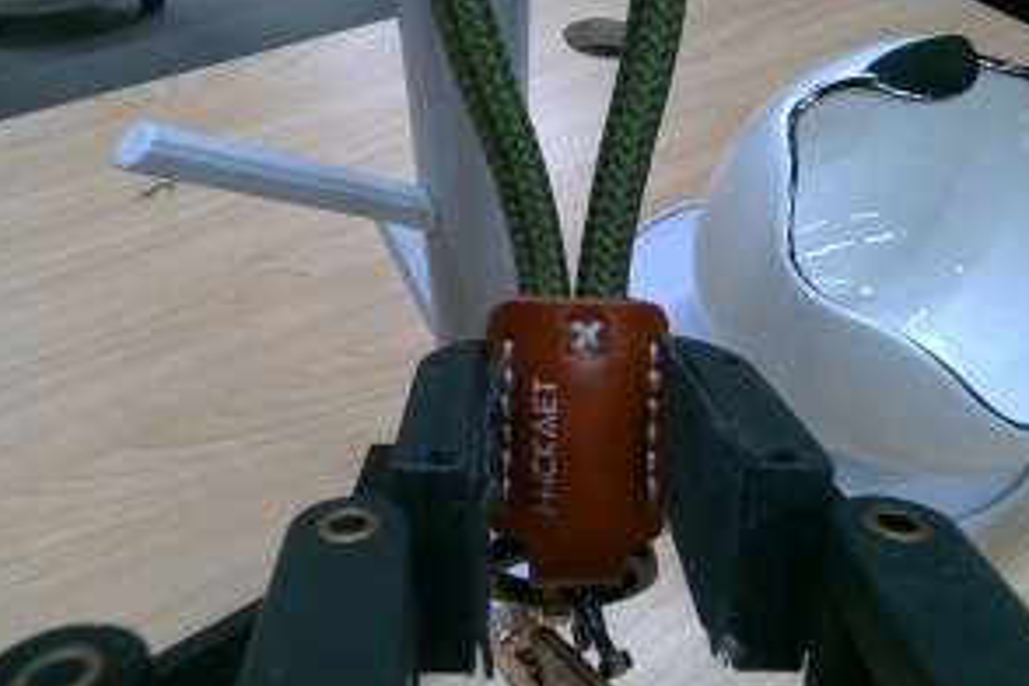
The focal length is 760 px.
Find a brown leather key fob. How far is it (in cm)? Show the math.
Pixel: (575, 428)
Edges: (577, 299), (577, 586)
Size in pixels = 586 - 299 = 287 px
Physical size ≈ 3.5 cm
Distance = focal length × physical size / size in pixels = 760 × 3.5 / 287 = 9.3 cm
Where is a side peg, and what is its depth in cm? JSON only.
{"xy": [274, 180], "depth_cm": 11.0}
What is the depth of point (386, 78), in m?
0.424
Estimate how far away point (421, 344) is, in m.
0.295
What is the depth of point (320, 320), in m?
0.302
